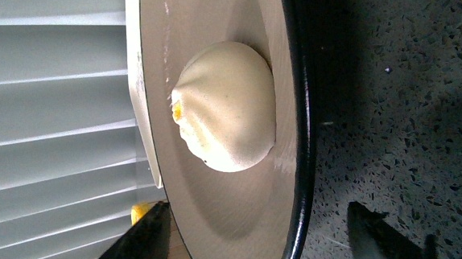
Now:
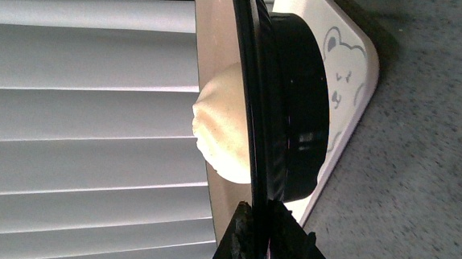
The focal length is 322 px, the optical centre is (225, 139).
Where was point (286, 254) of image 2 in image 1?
on the gripper
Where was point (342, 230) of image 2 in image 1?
hidden
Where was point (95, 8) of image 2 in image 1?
out of view
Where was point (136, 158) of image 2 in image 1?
[23, 108]
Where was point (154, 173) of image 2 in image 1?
[46, 121]
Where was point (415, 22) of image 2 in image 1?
out of view
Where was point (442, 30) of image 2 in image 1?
out of view
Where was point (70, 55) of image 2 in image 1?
out of view
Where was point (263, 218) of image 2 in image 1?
on the gripper
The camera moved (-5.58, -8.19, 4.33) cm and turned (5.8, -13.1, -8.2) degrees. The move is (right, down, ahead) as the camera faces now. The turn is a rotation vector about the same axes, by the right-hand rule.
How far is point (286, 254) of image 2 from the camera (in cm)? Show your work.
In image 1: it moves with the camera, so can't triangulate
Estimated depth ~ 7.5 cm
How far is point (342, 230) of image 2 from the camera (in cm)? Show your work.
In image 1: hidden, so can't triangulate
Estimated depth ~ 29.4 cm
